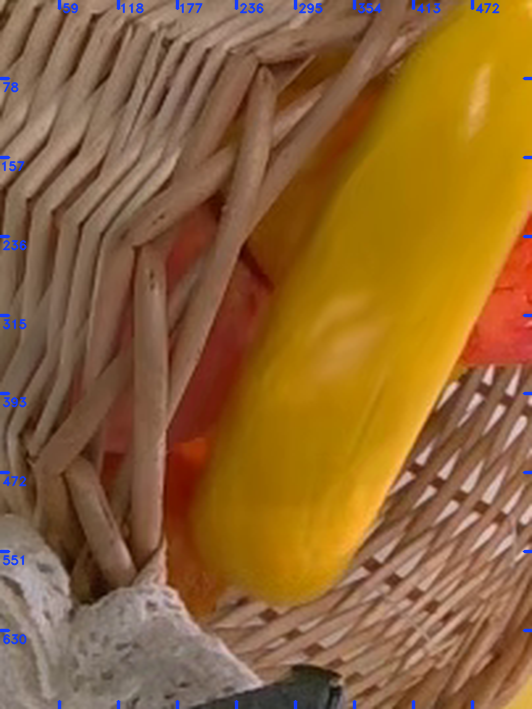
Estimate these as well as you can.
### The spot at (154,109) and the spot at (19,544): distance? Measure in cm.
6.9

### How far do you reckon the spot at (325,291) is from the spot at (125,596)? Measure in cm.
5.4

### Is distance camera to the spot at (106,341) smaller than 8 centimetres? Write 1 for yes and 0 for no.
0

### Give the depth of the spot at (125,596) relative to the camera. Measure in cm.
15.2

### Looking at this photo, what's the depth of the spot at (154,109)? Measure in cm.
16.7

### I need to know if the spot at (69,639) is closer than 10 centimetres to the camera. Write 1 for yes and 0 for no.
0

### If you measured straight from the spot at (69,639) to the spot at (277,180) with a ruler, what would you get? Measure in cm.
7.1

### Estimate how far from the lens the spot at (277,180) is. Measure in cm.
15.8

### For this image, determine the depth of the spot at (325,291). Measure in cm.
16.7

